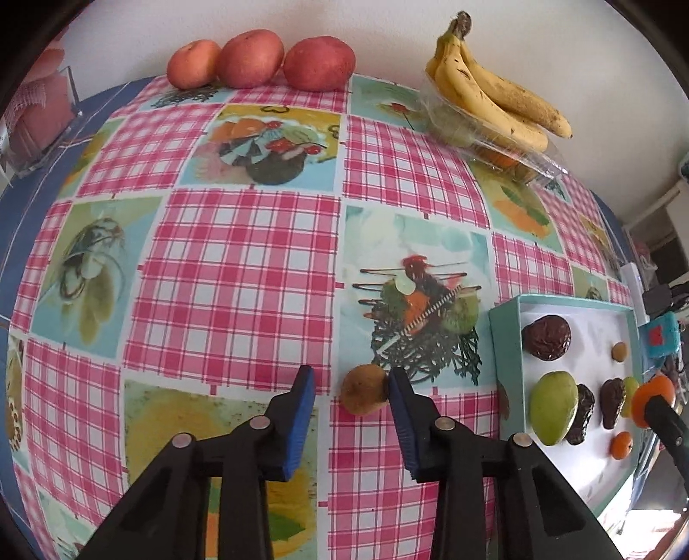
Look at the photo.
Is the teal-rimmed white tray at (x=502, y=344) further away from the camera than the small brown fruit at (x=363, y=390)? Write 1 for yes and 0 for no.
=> 1
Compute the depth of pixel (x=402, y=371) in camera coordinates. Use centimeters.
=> 11.3 centimeters
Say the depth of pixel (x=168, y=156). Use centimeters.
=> 14.8 centimeters
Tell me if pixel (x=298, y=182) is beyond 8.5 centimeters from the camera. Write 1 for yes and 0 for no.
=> 1
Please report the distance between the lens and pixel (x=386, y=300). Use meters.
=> 0.152 meters
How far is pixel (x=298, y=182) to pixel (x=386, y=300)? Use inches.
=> 3.8 inches
